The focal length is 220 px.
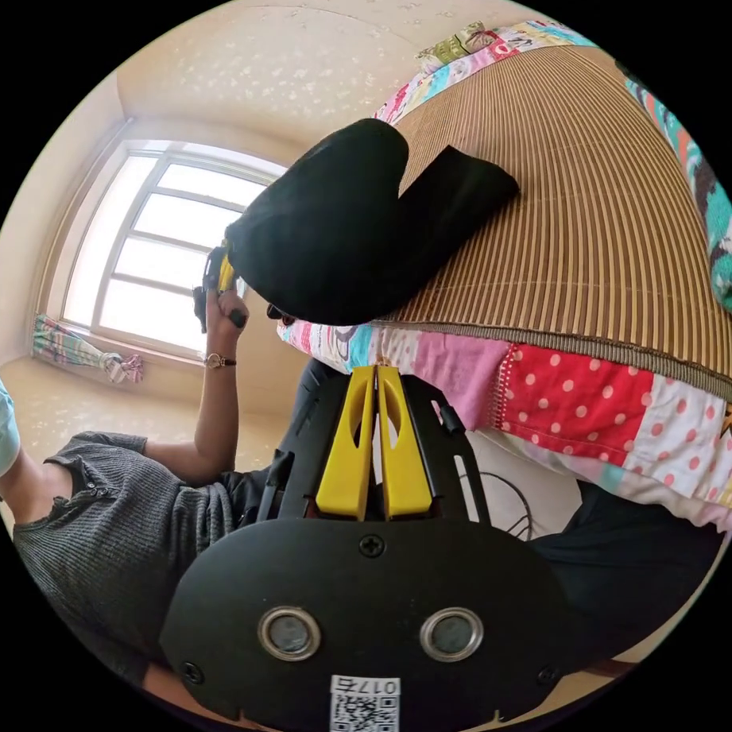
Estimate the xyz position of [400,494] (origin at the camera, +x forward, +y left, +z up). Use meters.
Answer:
(0.060, -0.010, -0.039)

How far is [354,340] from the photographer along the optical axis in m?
0.384

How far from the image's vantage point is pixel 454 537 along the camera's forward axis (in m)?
0.042

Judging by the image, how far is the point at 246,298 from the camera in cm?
152.5

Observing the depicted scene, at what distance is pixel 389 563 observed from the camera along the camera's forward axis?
0.038 meters

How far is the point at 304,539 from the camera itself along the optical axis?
0.043 meters

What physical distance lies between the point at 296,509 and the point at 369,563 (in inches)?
1.07

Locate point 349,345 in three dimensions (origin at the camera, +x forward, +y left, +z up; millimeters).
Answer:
(402, 30, 37)

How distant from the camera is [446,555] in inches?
1.53

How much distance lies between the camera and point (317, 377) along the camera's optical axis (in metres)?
0.585

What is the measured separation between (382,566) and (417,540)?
11 millimetres

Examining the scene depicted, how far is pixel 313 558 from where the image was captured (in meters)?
0.040

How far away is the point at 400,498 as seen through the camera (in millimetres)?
59

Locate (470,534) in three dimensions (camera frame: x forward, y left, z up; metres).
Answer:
(0.042, -0.026, -0.042)
